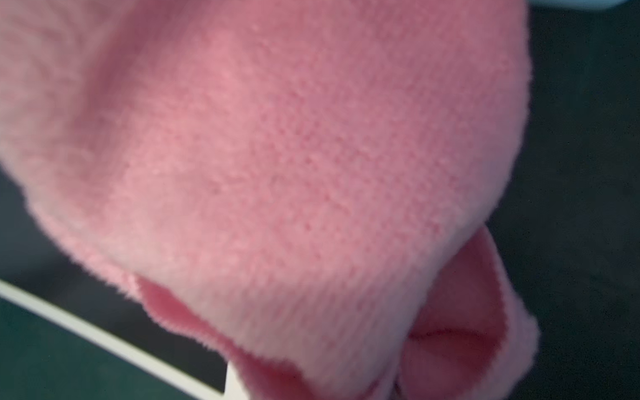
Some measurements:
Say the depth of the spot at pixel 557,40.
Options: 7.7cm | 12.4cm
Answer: 7.7cm
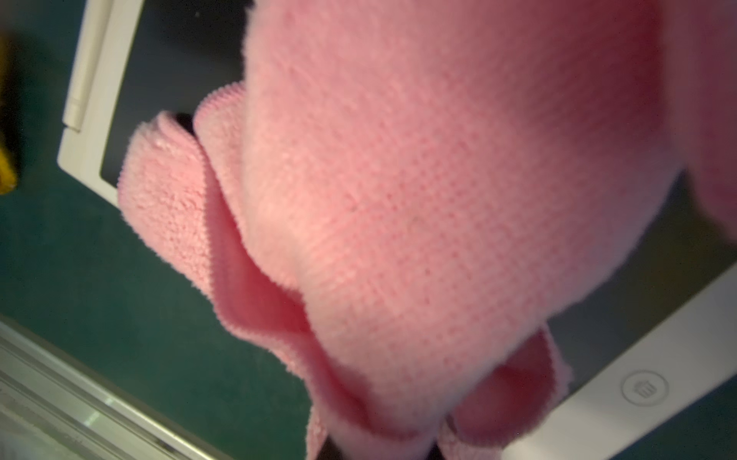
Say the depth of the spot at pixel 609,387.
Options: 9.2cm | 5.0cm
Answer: 9.2cm
